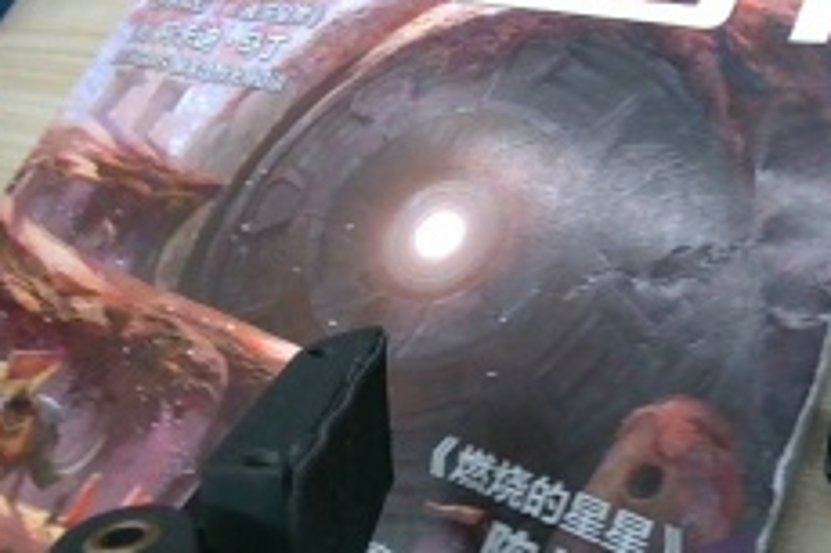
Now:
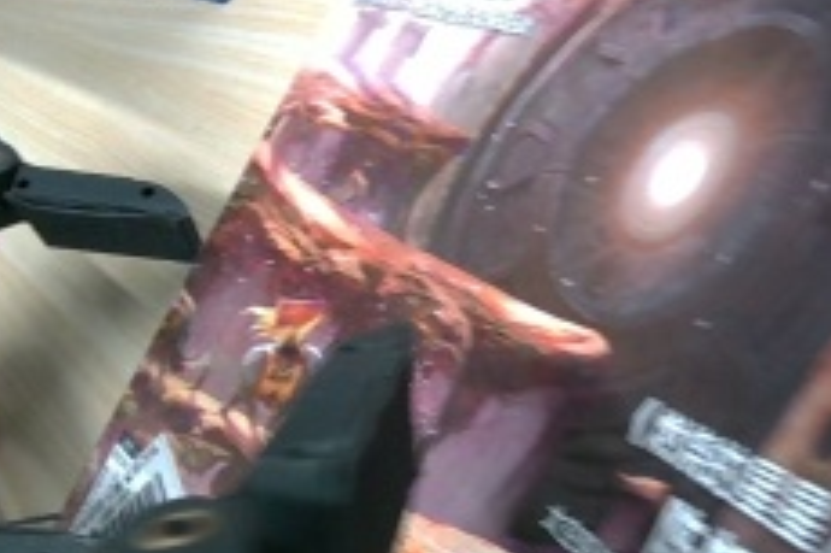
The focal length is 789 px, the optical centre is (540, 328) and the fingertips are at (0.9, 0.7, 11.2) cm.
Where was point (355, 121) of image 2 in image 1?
[107, 172]
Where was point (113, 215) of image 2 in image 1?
out of view
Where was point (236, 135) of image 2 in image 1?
out of view
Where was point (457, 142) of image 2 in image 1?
[210, 189]
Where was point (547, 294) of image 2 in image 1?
[311, 333]
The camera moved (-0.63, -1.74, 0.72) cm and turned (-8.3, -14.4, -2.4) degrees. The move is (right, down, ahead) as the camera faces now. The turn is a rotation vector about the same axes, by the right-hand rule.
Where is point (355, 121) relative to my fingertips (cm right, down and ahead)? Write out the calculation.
Match in image 1: (107, 172)
Lens distortion: small
Without the rotation = (107, 172) rotated by (8.3, 14.4, 2.4) degrees = (335, 57)
Shift in y = 57 - 121 = -64 px
Pixels from centre = 57 - 328 = -271 px
Depth = (focal length * move down - pixels from centre * move ahead) / shift = (789 * (-1.74) - (-271) * 0.72) / (-64) = (-1372.86 - (-195.12)) / (-64) = -1177.74 / (-64) = 18.4 cm
Right of the camera = (x - centre x) * depth / focal length = (355 - 540) * 18.4 / 789 = -4.3 cm
Down from the camera = (y - centre y) * depth / focal length = (121 - 328) * 18.4 / 789 = -4.8 cm
Offset = (right, down, depth) - fingertips = (-4.3, -4.8, 18.4) - (0.9, 0.7, 11.2) = (-5.2, -5.5, 7.2) cm
Between the fingers? no
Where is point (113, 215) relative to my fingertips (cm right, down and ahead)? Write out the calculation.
Match in image 1: out of view, so can't triangulate
Estimated depth: about 18.1 cm
Right of the camera = (x - centre x) * depth / focal length = (113 - 540) * 18.1 / 789 = -9.8 cm
Down from the camera = (y - centre y) * depth / focal length = (215 - 328) * 18.1 / 789 = -2.6 cm
Offset = (right, down, depth) - fingertips = (-9.8, -2.6, 18.1) - (0.9, 0.7, 11.2) = (-10.7, -3.3, 6.9) cm
Between the fingers? no
